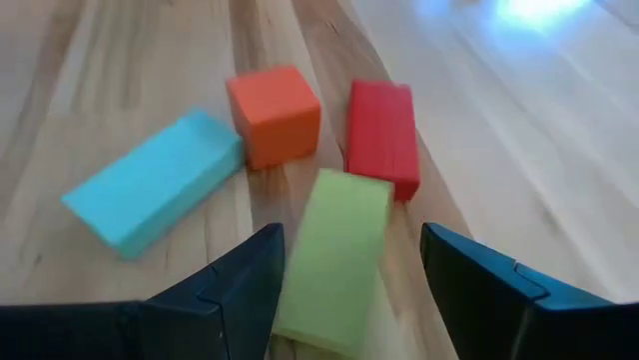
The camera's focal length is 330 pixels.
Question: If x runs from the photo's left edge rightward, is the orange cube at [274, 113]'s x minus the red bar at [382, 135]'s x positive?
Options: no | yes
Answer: no

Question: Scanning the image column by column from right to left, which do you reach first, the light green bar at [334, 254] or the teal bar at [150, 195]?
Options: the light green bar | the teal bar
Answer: the light green bar

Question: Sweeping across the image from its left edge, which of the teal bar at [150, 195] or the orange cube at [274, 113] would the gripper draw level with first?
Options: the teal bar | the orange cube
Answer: the teal bar

